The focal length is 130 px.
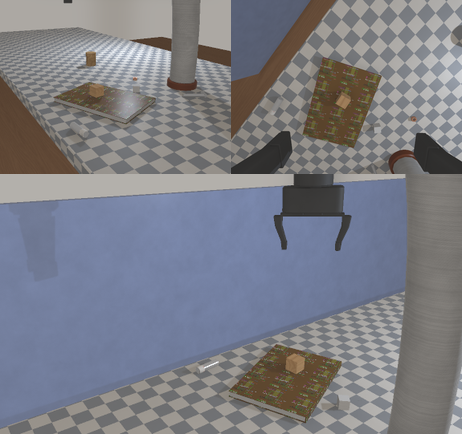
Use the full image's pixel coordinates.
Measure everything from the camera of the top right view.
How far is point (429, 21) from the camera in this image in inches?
11.97

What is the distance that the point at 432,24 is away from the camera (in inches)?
12.02

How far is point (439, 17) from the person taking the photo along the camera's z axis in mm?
302

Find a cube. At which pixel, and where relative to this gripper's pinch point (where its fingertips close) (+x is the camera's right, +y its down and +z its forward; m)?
(343, 100), offset (-0.011, -0.010, 0.213)

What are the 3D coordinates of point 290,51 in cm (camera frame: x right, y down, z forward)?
(-46.2, -29.4, 110.2)

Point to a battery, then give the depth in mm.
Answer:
(276, 105), 338 mm

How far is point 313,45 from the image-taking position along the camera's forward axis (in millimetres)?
314

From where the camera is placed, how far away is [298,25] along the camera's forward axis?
105.0 centimetres

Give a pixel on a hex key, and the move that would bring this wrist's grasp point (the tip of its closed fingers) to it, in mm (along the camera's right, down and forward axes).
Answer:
(373, 169), offset (79, 208, 306)

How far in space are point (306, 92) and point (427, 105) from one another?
0.323 metres

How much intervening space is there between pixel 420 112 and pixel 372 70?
0.181 m

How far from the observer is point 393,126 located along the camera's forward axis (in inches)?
14.80

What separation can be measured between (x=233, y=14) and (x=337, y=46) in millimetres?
524

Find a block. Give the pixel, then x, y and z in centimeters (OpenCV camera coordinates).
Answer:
(377,128), at (8.1, 10.9, 35.5)

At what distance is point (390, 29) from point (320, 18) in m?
0.888

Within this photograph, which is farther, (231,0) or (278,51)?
(278,51)

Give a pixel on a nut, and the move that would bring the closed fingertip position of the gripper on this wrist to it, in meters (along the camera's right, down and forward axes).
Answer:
(414,119), offset (0.184, 0.049, 0.270)

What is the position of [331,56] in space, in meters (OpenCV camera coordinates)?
(-0.036, -0.072, 0.322)

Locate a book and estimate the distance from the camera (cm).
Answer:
(333, 116), 35.1 cm

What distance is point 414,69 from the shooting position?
0.333 metres

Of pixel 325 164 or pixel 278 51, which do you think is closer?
pixel 325 164

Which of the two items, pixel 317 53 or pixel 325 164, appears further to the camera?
pixel 325 164

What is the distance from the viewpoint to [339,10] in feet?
0.969
